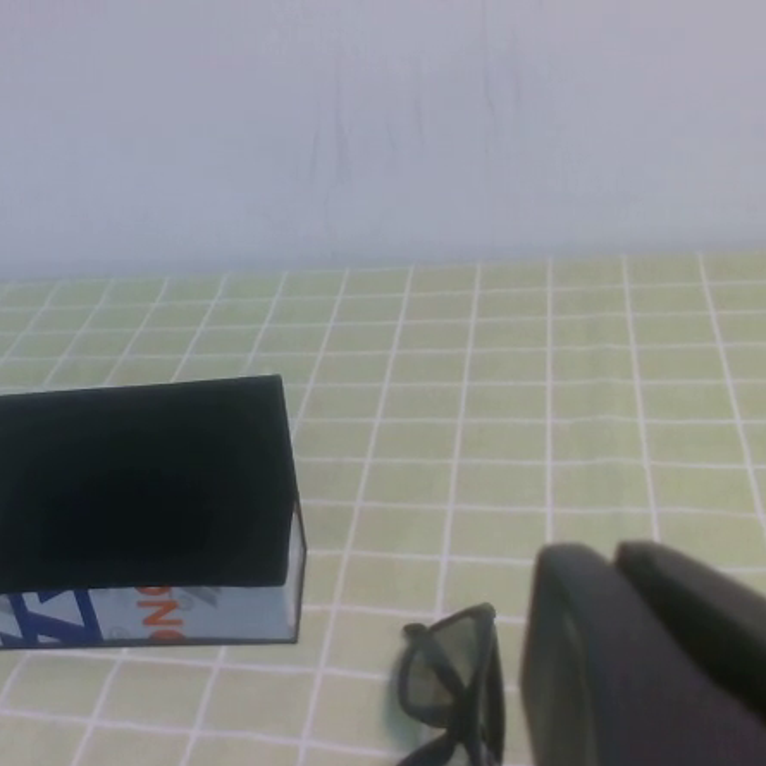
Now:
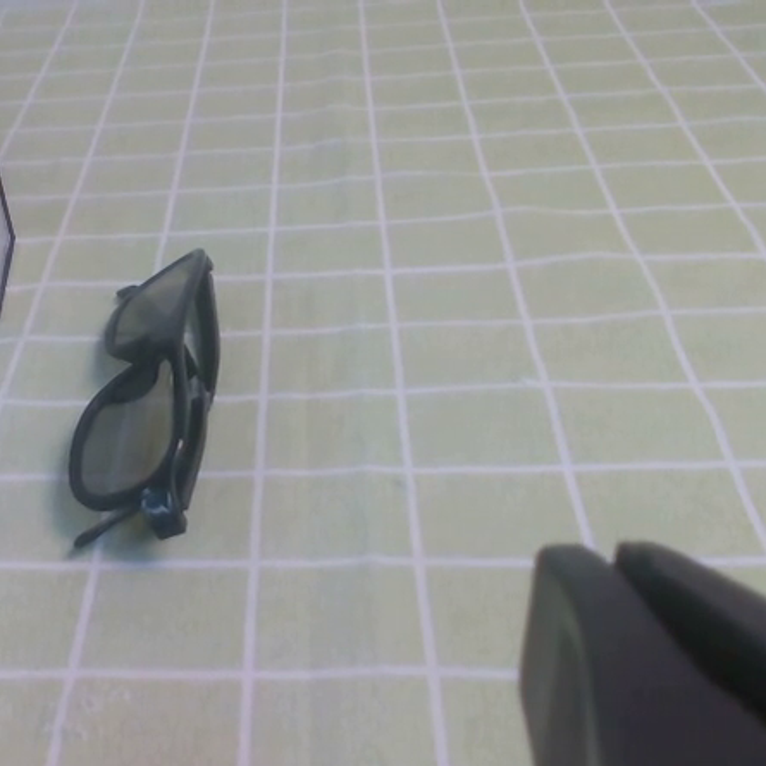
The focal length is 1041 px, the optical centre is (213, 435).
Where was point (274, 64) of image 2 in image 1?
[542, 357]
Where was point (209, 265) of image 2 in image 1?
[494, 617]
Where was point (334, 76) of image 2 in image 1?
[603, 377]
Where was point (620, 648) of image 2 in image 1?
on the gripper
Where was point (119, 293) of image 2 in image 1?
[406, 629]
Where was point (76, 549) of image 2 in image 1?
out of view
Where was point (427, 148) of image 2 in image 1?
[702, 478]
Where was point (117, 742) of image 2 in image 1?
out of view
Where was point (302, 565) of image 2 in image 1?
out of view
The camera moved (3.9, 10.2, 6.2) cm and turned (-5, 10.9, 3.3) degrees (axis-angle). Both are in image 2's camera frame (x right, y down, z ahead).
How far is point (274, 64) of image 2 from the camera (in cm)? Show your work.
Same point in image 1: (542, 357)
Lens distortion: small
With the camera's turn undone = (542, 357) rotated by (5, -10.9, -3.3) degrees = (329, 257)
Disparity in y = 257 − 64 = 193 px
Pixels from centre = 257 − 435 = -178 px
Depth = (focal length × move down − pixels from centre × move ahead) ÷ disparity = (1041 × 10.2 − (-178) × 6.2) ÷ 193 = (10618.2 − (-1103.6)) ÷ 193 = 11721.8 ÷ 193 = 60.7 cm
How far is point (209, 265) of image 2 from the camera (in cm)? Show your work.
Same point in image 1: (494, 617)
Lens distortion: small
With the camera's turn undone = (494, 617) rotated by (5, -10.9, -3.3) degrees = (295, 510)
Disparity in y = 510 − 265 = 245 px
Pixels from centre = 510 − 435 = 75 px
Depth = (focal length × move down − pixels from centre × move ahead) ÷ disparity = (1041 × 10.2 − 75 × 6.2) ÷ 245 = (10618.2 − 465) ÷ 245 = 10153.2 ÷ 245 = 41.4 cm
